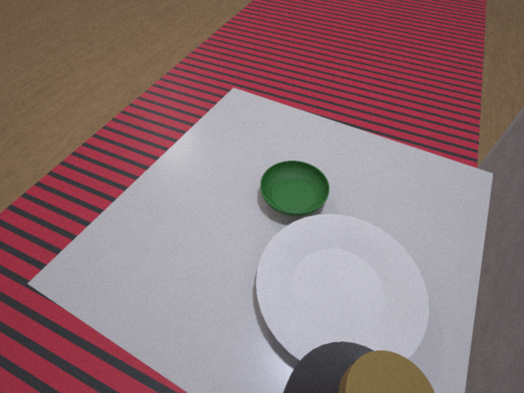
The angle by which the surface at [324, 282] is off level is 0 degrees.
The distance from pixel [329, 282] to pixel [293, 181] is 137 millimetres.
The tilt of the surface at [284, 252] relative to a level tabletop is 22 degrees.
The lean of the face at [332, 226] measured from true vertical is 68 degrees.
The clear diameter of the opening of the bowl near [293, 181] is 78 millimetres.
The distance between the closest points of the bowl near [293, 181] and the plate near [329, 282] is 4 millimetres.
